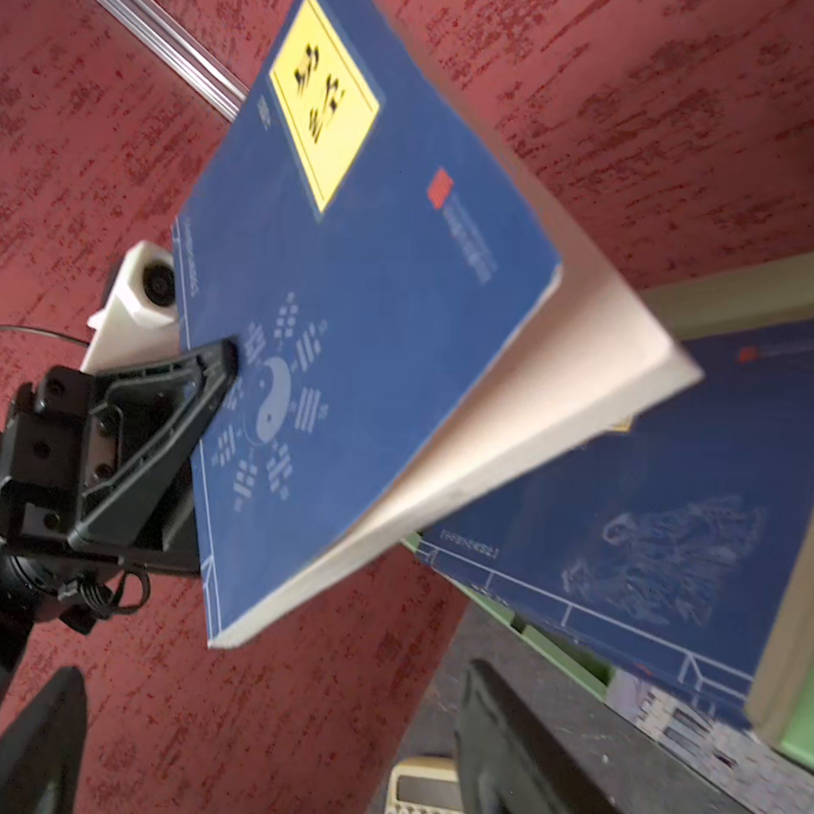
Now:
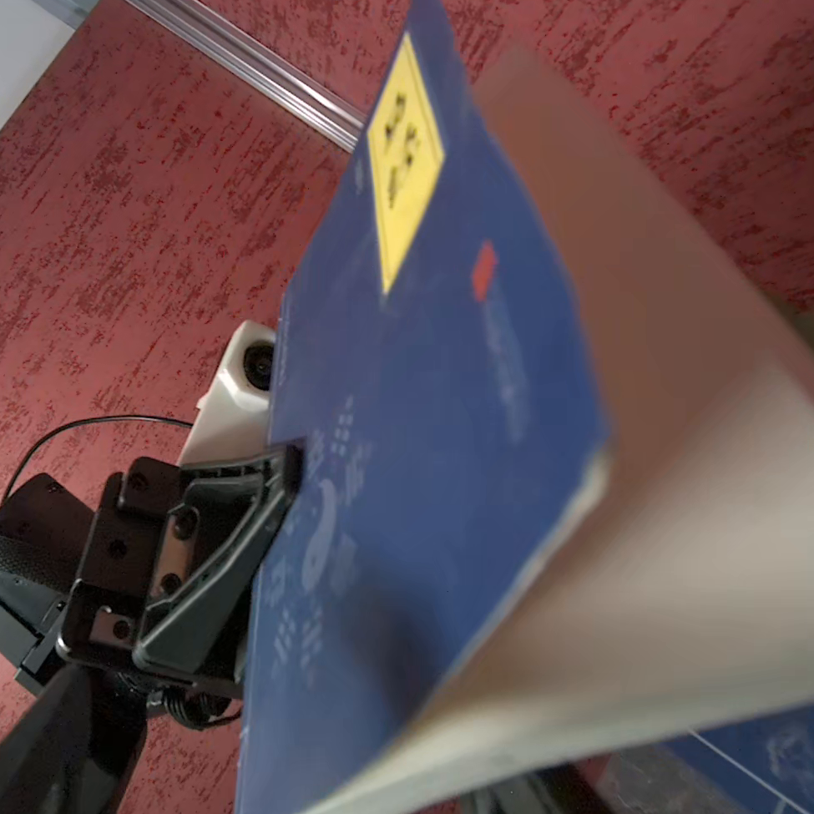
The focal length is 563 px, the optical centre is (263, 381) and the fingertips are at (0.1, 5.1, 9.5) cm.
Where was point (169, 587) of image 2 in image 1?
[104, 474]
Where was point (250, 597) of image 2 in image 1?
[191, 469]
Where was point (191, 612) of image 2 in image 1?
[135, 488]
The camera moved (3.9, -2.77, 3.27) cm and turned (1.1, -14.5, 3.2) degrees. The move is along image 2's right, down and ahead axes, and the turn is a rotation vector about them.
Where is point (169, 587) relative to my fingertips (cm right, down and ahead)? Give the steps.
In image 1: (104, 474)
Lens distortion: small
With the camera's turn undone = (104, 474) rotated by (-1.1, 14.5, -3.2) degrees = (256, 486)
Disparity in y = 486 - 587 = -101 px
Pixels from centre = 486 - 381 = 105 px
Depth = (focal length * move down - pixels from centre * move ahead) / disparity = (563 * (-2.77) - 105 * 3.27) / (-101) = (-1559.51 - 343.35) / (-101) = -1902.86 / (-101) = 18.8 cm
Right of the camera ≈ -3.1 cm
Down from the camera ≈ 6.4 cm
Offset = (right, down, depth) - fingertips = (-3.1, 6.4, 18.8) - (0.1, 5.1, 9.5) = (-3.2, 1.3, 9.3) cm
Would the fingertips close on that exact spot? no
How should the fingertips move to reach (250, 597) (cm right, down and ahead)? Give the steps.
In image 1: (191, 469)
Lens distortion: small
With the camera's turn undone = (191, 469) rotated by (-1.1, 14.5, -3.2) degrees = (340, 480)
Disparity in y = 480 - 597 = -117 px
Pixels from centre = 480 - 381 = 99 px
Depth = (focal length * move down - pixels from centre * move ahead) / disparity = (563 * (-2.77) - 99 * 3.27) / (-117) = (-1559.51 - 323.73) / (-117) = -1883.24 / (-117) = 16.1 cm
Right of the camera ≈ -0.4 cm
Down from the camera ≈ 5.8 cm
Offset = (right, down, depth) - fingertips = (-0.4, 5.8, 16.1) - (0.1, 5.1, 9.5) = (-0.5, 0.7, 6.6) cm
Would the fingertips close on that exact spot? no
